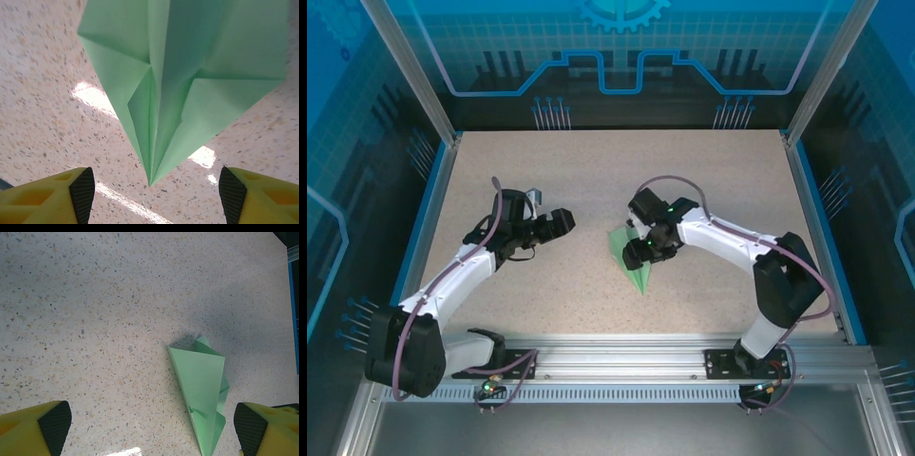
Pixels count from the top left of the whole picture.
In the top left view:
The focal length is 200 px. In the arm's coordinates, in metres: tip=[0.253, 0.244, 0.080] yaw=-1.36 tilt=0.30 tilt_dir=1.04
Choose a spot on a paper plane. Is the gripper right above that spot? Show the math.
Paper plane: pixel (184, 54)
Going straight down, the gripper lands at: (173, 131)
Offset right in the picture ≈ 0.007 m
Offset up in the picture ≈ 0.054 m
Picture right, in the arm's axes = (cos(yaw), sin(yaw)) = (cos(-1.36), sin(-1.36)) = (0.209, -0.978)
Picture up, in the arm's axes = (-sin(yaw), cos(yaw)) = (0.978, 0.209)
Move = offset right * picture right + offset up * picture up = 0.007 * (0.209, -0.978) + 0.054 * (0.978, 0.209) = (0.054, 0.004) m
Goal = tip + move = (0.253, 0.244) + (0.054, 0.004) = (0.307, 0.248) m
Distance to move = sqrt(0.054^2 + 0.004^2) = 0.054 m
Lined up (within 0.02 m)? 0.054 >= 0.02, so no
